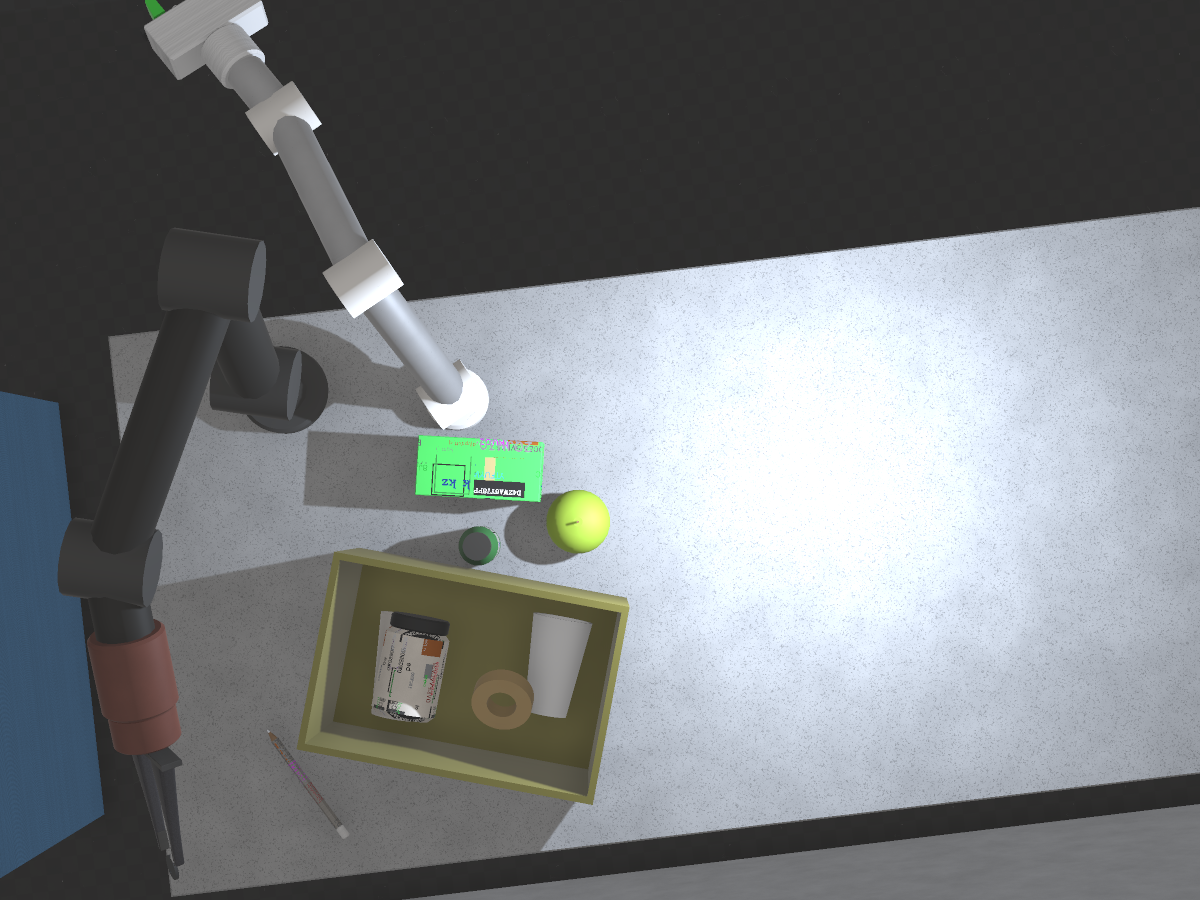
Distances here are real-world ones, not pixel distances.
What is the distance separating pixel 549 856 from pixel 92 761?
2.350ft

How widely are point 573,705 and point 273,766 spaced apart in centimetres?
33.7

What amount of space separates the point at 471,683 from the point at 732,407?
419mm

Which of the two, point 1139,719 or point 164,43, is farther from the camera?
point 1139,719

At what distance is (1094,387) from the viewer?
2.282 m

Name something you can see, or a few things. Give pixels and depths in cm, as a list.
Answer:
- cup (555, 661): 221.0 cm

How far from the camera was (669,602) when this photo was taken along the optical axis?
2275 mm

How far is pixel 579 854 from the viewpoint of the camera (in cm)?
319.0

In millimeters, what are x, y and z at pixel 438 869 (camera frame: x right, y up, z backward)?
(-250, -649, -3189)

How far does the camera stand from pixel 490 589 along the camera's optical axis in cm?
227.3

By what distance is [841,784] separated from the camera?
2269 mm

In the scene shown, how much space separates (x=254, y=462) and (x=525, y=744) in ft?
1.416

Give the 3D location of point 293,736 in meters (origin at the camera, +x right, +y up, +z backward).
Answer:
(-0.338, -0.316, -2.271)

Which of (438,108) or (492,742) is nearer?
(492,742)

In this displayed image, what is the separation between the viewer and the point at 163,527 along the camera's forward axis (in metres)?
2.278

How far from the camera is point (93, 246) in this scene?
10.556 ft

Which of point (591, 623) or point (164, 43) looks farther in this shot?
point (591, 623)

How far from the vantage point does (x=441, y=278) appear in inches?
126.62
